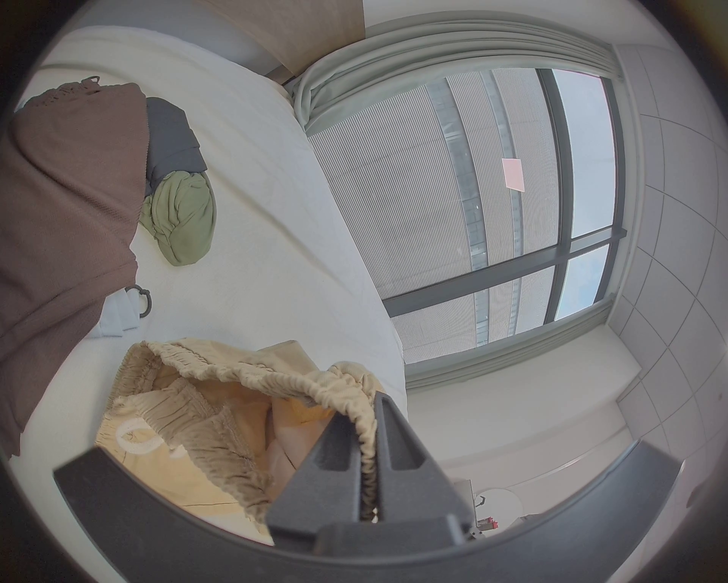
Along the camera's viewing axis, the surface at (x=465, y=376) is 5.9 ft out.
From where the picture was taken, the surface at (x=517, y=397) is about 4.9 ft away.
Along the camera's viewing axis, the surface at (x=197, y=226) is 0.6 ft out.
